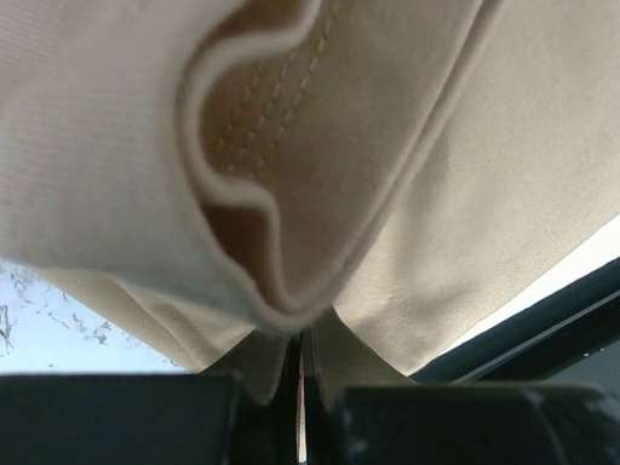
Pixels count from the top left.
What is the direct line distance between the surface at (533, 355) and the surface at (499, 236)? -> 72 mm
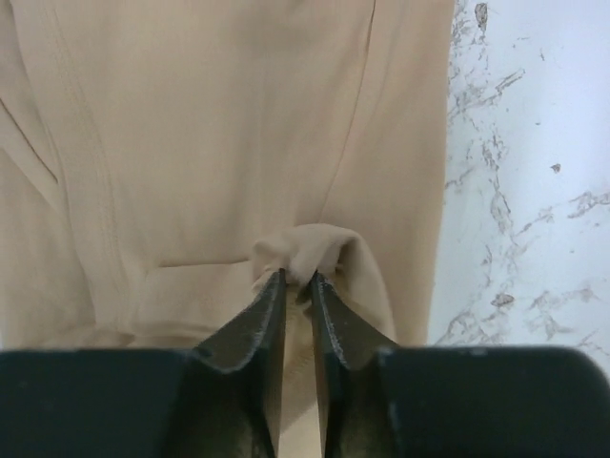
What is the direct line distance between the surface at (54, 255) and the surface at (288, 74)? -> 159 mm
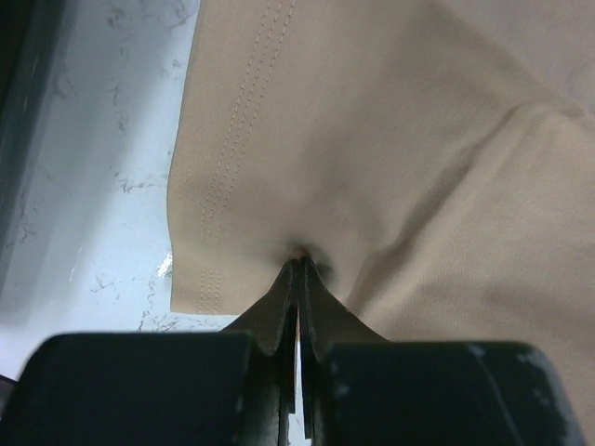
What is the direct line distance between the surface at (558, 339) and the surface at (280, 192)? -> 138 mm
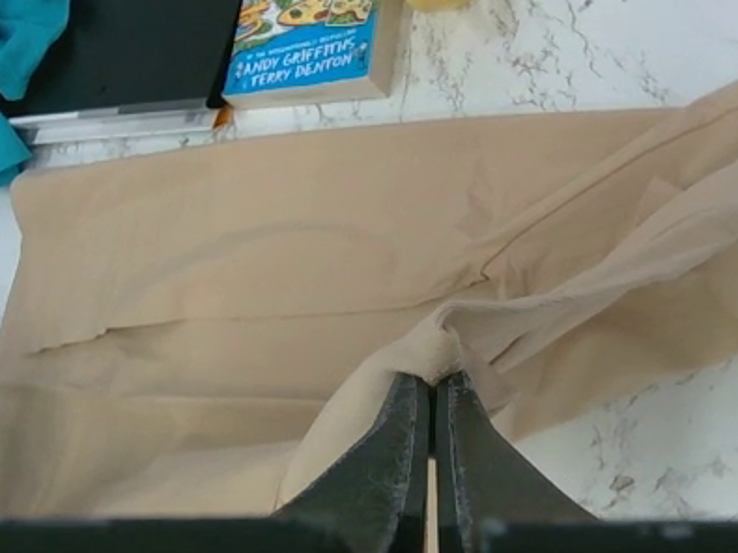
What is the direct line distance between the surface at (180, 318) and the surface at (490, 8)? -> 311 mm
